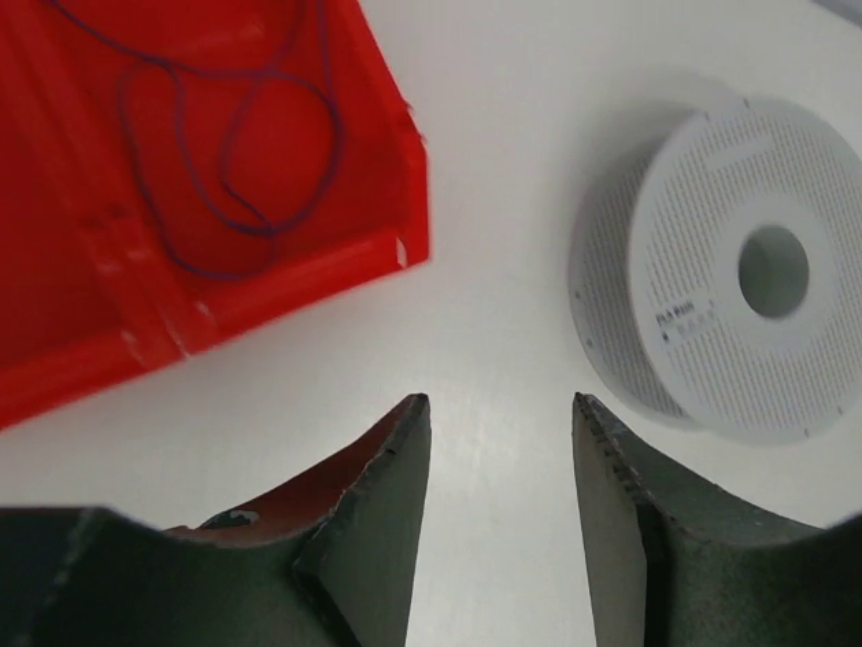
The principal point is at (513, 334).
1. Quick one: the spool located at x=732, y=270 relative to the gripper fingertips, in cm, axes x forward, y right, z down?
(17.6, 12.2, -5.4)
